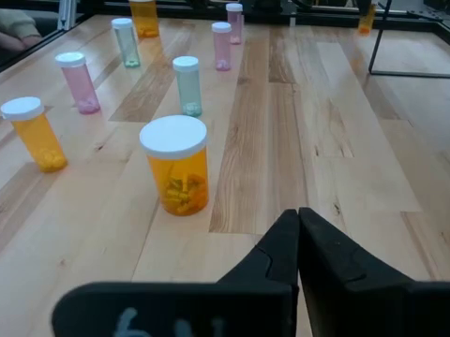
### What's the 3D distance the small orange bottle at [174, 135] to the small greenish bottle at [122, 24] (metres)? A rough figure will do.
0.29 metres

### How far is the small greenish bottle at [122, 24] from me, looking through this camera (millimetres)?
400 millimetres

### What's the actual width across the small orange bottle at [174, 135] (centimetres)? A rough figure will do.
4 centimetres

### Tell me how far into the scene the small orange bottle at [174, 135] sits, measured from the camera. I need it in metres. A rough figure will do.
0.21 metres

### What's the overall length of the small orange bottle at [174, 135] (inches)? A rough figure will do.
3 inches

